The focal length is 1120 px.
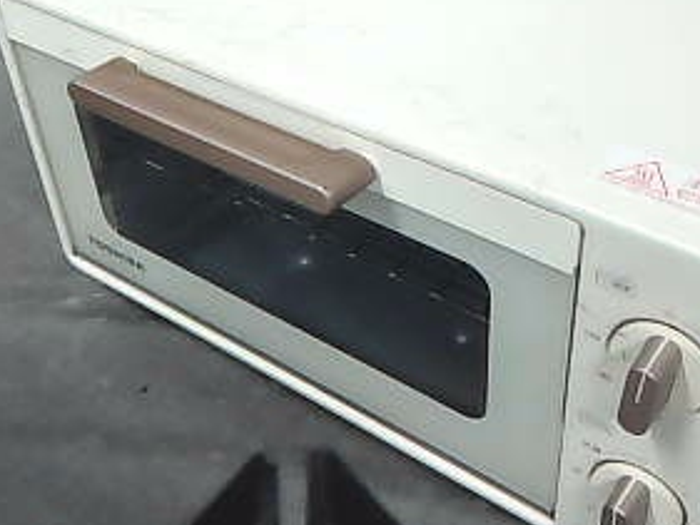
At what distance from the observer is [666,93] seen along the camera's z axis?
39.9 centimetres

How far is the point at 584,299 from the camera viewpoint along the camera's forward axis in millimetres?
378

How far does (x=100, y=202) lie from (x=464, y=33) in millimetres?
223

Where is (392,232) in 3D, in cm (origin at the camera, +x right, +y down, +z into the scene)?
(1.6, -1.2, 43.0)

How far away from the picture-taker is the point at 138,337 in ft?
1.982

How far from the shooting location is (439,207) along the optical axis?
0.397 metres

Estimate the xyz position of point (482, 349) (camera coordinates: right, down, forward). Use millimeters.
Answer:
(50, 33, 435)

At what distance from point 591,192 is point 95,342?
32.8 centimetres

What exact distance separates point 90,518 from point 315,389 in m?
0.121

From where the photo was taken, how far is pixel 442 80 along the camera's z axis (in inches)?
16.27

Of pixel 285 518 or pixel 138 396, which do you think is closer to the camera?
pixel 285 518

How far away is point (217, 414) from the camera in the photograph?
562 mm

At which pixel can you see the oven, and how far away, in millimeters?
[467, 125], 392 millimeters

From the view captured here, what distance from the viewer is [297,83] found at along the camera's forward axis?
0.417m

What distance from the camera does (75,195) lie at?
1.889 ft

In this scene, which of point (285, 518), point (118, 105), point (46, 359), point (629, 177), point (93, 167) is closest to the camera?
point (629, 177)

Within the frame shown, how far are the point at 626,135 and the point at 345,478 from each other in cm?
29.3
